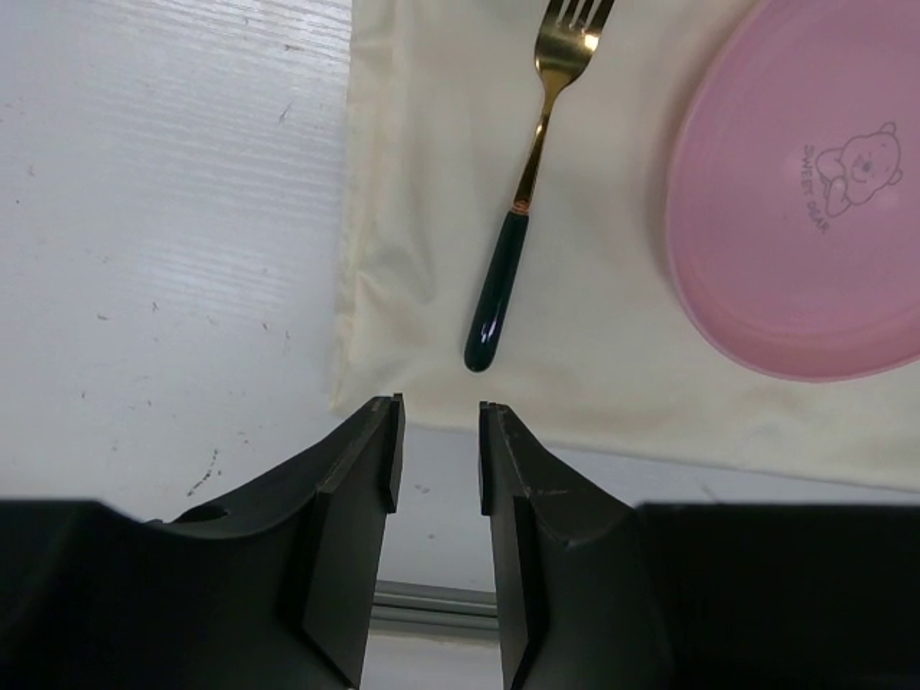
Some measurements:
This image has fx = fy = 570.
The lateral offset of the fork at (x=525, y=187) from the gripper fingertips is 34 mm to the right.
